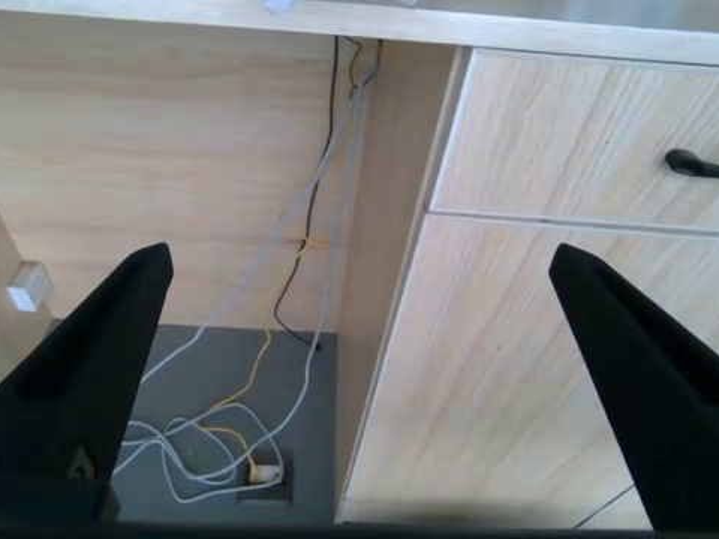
The camera is separated from the surface at (691, 217) by sixteen inches.
From the viewpoint of this photo, the surface at (300, 86) is thirty-two inches away.
The distance from the surface at (2, 319) to the surface at (691, 217) is forty-six inches.
Relative to the camera, the surface at (2, 319) sits at a depth of forty inches.
As the crow flies, the surface at (105, 66) to the surface at (339, 27) is twenty-six inches.
